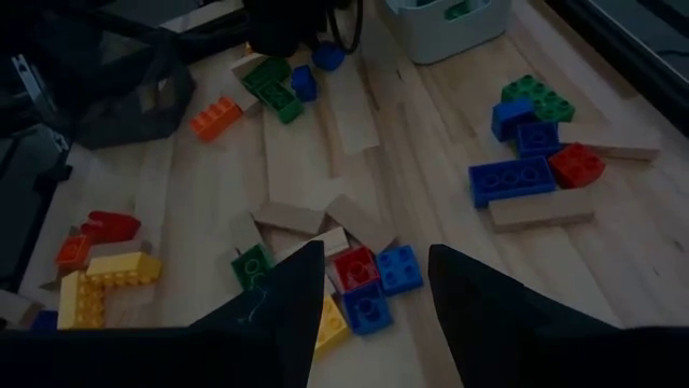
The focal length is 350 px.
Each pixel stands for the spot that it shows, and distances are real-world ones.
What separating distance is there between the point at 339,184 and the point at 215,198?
15.2 cm

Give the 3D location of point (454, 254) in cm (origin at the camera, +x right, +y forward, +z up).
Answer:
(2.9, 9.6, -1.6)

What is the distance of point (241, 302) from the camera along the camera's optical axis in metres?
0.07

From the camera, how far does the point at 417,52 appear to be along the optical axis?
1.383 feet

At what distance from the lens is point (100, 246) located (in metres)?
0.40

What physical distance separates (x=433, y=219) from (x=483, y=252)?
0.05 meters

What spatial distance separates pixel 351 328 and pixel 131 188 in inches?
14.30

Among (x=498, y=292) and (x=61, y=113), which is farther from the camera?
(x=61, y=113)

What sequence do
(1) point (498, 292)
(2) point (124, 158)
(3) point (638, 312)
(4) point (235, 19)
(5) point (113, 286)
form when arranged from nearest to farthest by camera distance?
1. (1) point (498, 292)
2. (3) point (638, 312)
3. (5) point (113, 286)
4. (2) point (124, 158)
5. (4) point (235, 19)

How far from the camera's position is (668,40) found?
140.3cm

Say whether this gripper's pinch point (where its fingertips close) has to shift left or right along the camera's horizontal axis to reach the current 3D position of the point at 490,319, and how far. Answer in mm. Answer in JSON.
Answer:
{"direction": "right", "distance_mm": 18}

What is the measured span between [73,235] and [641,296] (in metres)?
0.57

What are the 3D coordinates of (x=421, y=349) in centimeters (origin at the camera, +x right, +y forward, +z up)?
(5.7, 27.0, -11.9)

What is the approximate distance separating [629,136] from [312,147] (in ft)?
1.01

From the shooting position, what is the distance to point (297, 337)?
0.07 metres

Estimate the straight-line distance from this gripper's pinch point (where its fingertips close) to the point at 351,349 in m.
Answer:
0.20

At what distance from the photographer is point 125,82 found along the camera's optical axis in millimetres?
596

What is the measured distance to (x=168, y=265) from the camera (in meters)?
0.38

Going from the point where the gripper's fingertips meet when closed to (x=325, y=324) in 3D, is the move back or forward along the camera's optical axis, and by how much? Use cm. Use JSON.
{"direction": "forward", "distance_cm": 17.1}

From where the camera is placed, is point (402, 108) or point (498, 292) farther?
point (402, 108)

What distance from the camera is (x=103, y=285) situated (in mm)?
375

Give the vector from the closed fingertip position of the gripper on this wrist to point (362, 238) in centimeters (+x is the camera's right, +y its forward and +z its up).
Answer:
(0.3, 20.7, -2.0)

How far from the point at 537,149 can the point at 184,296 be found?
0.36 metres

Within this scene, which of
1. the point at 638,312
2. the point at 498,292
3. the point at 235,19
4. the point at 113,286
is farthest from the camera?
the point at 235,19

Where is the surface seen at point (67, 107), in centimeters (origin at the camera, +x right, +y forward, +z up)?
(-44.1, 54.4, 13.9)

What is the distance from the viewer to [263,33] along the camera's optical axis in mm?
406

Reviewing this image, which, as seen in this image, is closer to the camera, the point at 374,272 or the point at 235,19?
the point at 374,272
